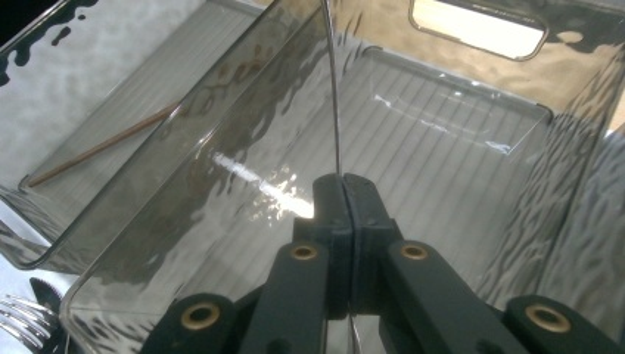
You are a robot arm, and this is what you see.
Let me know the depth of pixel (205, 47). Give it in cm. 29.8
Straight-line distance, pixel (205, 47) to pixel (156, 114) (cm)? 8.2
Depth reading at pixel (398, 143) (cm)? 22.7
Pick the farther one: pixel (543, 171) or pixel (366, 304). pixel (543, 171)
